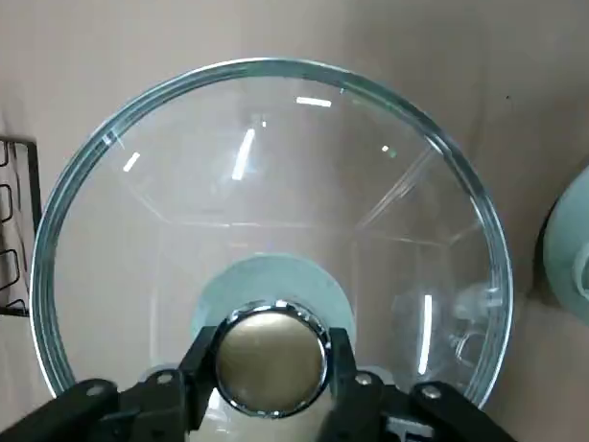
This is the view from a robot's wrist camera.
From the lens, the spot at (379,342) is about 42.6 centimetres away.
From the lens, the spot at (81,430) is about 9.3 centimetres away.
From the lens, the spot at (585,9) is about 38.9 centimetres away.
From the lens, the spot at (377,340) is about 42.8 centimetres away.
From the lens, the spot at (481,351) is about 19.0 centimetres away.
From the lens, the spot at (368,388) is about 10.1 centimetres away.
